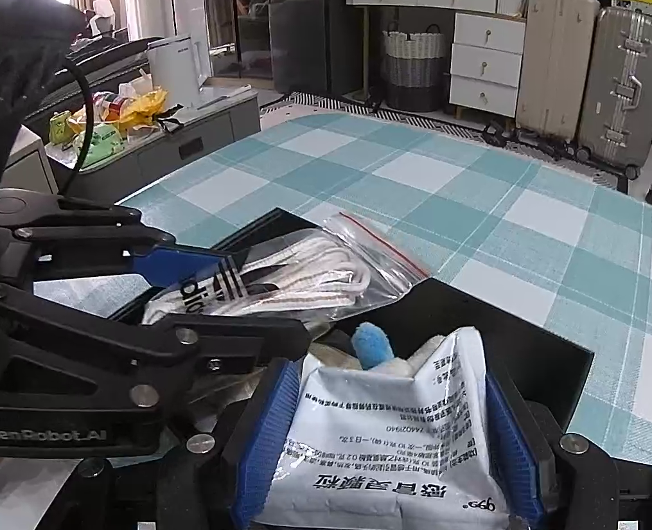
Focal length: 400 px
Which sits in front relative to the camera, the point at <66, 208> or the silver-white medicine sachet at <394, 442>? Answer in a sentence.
From the camera's viewpoint, the closer of the point at <66, 208> and the silver-white medicine sachet at <394, 442> is the silver-white medicine sachet at <394, 442>.
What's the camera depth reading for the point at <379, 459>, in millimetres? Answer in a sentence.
From the lens, the point at <379, 459> is about 96 millimetres away.
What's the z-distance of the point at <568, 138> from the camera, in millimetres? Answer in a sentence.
The z-distance from the camera to the point at <568, 138> is 1444 millimetres.
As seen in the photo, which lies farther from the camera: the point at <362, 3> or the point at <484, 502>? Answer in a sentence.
Comparing the point at <484, 502> and the point at <362, 3>, the more distant object is the point at <362, 3>.
